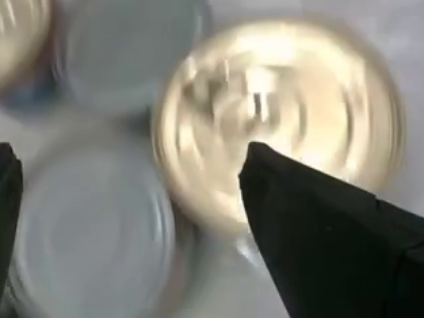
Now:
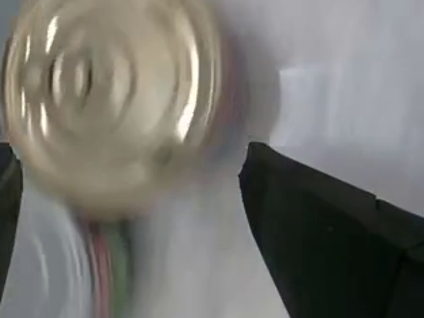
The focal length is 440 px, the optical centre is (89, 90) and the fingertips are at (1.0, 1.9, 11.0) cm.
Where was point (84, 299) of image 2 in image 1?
[164, 278]
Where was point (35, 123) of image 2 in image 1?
[181, 134]
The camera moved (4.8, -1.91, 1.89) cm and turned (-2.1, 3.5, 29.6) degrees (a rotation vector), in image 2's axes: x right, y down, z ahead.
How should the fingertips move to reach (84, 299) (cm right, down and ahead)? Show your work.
Match in image 1: (164, 278)
Lens distortion: small
Without the rotation = (164, 278) rotated by (2.1, -3.5, -29.6) degrees = (213, 204)
Disparity in x = 213 − 84 = 129 px
Pixels from centre = 213 − 89 = 124 px
Depth = (focal length × move right − pixels from centre × move ahead) / disparity = (440 × 4.8 − 124 × 1.89) / 129 = (2112 − 234.36) / 129 = 1877.64 / 129 = 14.6 cm
Right of the camera = (x − centre x) × depth / focal length = (84 − 89) × 14.6 / 440 = -0.2 cm
Down from the camera = (y − centre y) × depth / focal length = (299 − 90) × 14.6 / 440 = 6.9 cm
From the fingertips = (right, down, depth) − fingertips = (-0.2, 6.9, 14.6) − (1.0, 1.9, 11.0) = (-1.2, 5.0, 3.6) cm
Would closing now pinch that exact spot? no
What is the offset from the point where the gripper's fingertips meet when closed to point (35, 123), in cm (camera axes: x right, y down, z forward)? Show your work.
Match in image 1: (181, 134)
Lens distortion: small
Without the rotation = (181, 134) rotated by (2.1, -3.5, -29.6) degrees = (160, 74)
Disparity in x = 160 − 35 = 125 px
Pixels from centre = 160 − 89 = 71 px
Depth = (focal length × move right − pixels from centre × move ahead) / disparity = (440 × 4.8 − 71 × 1.89) / 125 = (2112 − 134.19) / 125 = 1977.81 / 125 = 15.8 cm
Right of the camera = (x − centre x) × depth / focal length = (35 − 89) × 15.8 / 440 = -1.9 cm
Down from the camera = (y − centre y) × depth / focal length = (123 − 90) × 15.8 / 440 = 1.2 cm
From the fingertips = (right, down, depth) − fingertips = (-1.9, 1.2, 15.8) − (1.0, 1.9, 11.0) = (-2.9, -0.7, 4.8) cm
Would closing now pinch that exact spot? no
